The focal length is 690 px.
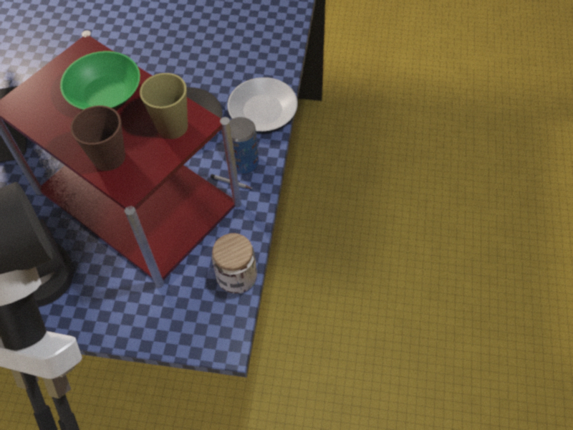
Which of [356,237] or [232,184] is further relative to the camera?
[356,237]

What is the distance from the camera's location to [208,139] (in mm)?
1217

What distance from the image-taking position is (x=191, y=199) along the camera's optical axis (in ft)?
4.791

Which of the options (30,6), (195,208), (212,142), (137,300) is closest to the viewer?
(137,300)

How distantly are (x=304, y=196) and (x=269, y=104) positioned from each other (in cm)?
64.5

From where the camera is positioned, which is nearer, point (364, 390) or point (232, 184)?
point (232, 184)

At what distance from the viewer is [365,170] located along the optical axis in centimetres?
225.9

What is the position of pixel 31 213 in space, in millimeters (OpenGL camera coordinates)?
(-308, 1, -830)

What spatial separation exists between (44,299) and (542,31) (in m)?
2.083

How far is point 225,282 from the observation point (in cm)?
131.3

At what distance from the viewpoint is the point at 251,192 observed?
58.34 inches

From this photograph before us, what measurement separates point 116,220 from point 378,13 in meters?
1.611

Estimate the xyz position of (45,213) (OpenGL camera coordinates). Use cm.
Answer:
(-51.5, 0.2, -146.4)

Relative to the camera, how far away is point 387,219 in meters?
2.159

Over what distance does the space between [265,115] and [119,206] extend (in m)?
0.397

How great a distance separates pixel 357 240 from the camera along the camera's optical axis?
2.122m

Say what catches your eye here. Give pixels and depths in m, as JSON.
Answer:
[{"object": "jar", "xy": [234, 263], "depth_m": 1.268}, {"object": "cup", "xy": [97, 130], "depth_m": 1.173}, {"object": "plate", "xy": [263, 102], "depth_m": 1.608}]

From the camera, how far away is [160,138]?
121.2cm
